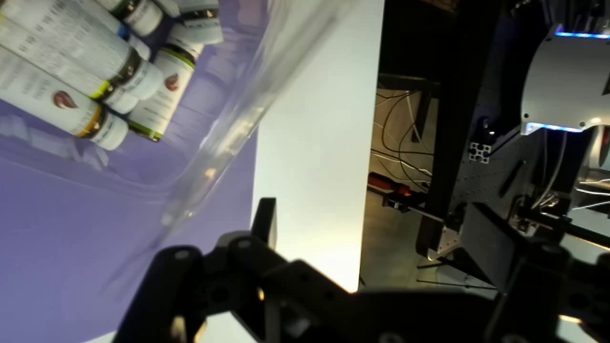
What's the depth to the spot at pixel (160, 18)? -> Somewhere near 0.220 metres.
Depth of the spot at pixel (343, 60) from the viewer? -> Looks like 0.374 metres.
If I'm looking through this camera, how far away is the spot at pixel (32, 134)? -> The camera is 0.206 metres from the spot at pixel (32, 134).
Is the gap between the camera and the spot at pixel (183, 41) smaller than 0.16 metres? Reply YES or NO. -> NO
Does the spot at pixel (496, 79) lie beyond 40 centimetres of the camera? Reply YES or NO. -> YES
